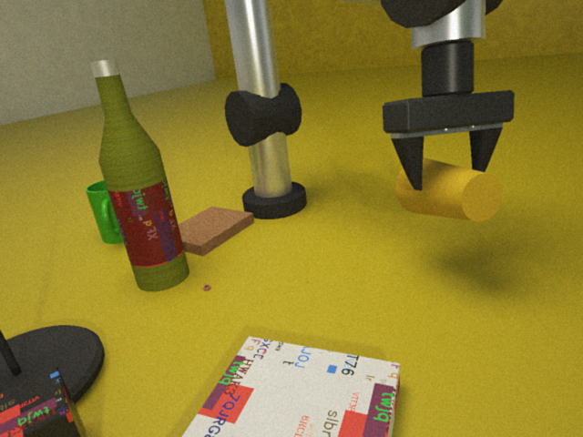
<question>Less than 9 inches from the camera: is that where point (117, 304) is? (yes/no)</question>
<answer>no</answer>
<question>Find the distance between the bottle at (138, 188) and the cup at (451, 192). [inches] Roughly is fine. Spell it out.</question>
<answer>fifteen inches</answer>
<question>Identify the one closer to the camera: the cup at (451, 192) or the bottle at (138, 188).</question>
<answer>the cup</answer>
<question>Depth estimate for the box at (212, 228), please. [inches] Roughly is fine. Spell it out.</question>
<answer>twenty-seven inches</answer>
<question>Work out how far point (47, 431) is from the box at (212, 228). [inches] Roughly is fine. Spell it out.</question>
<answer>seventeen inches</answer>
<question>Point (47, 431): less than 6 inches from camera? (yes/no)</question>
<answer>no</answer>
